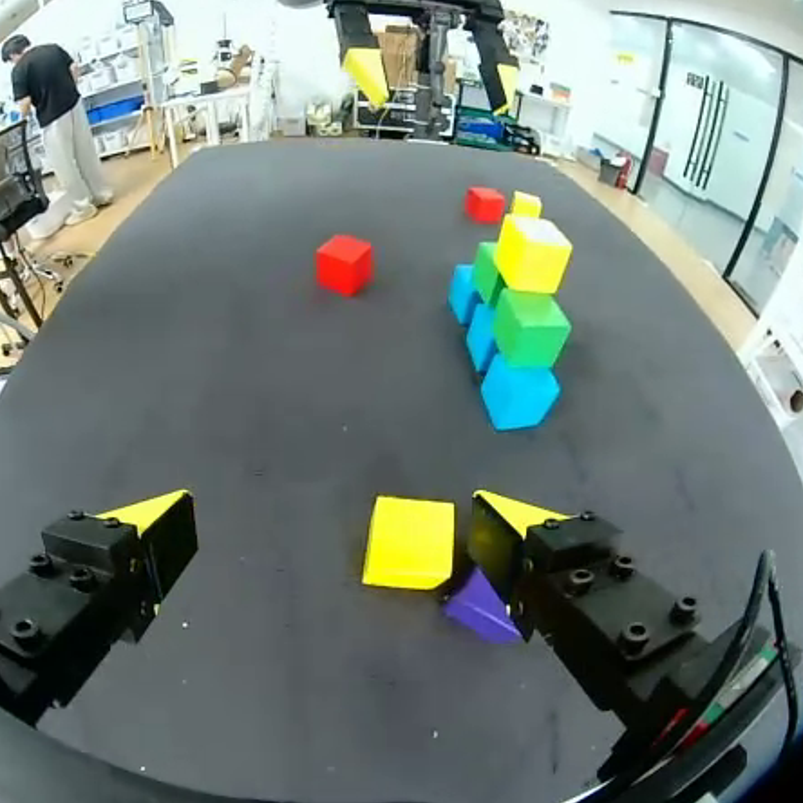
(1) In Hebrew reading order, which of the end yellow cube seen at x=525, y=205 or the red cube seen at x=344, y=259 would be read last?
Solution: the red cube
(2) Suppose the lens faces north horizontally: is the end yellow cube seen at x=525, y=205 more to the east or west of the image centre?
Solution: east
